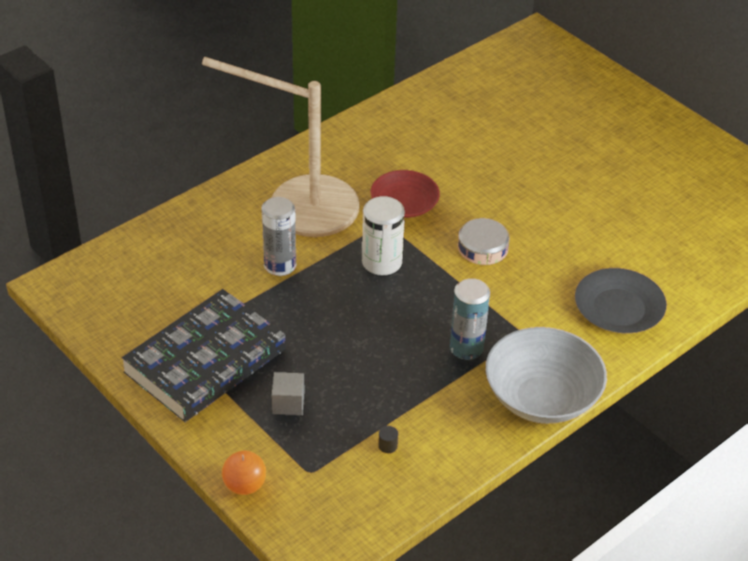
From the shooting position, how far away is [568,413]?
2209 millimetres

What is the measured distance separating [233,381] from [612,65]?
1084mm

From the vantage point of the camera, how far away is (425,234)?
249.8cm

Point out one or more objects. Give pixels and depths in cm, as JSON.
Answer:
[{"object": "cap", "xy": [388, 439], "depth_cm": 213.8}]

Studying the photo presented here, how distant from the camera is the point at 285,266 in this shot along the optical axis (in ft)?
7.87

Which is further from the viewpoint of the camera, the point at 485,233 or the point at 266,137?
the point at 266,137

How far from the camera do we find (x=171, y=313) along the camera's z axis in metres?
2.35

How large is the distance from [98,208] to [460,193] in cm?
152.3

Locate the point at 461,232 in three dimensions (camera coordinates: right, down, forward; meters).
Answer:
(0.147, -0.081, 2.452)

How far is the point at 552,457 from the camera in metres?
3.27

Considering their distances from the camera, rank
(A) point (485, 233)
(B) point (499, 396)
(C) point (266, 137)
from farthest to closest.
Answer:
1. (C) point (266, 137)
2. (A) point (485, 233)
3. (B) point (499, 396)

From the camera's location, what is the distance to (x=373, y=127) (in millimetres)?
2699

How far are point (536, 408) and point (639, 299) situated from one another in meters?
0.30

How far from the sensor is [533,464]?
3258 millimetres

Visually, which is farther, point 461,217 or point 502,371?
point 461,217

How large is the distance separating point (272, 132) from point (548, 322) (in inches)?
73.14

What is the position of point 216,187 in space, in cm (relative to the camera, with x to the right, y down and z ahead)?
(-27.7, -16.4, 257.0)

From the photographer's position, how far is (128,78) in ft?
13.85
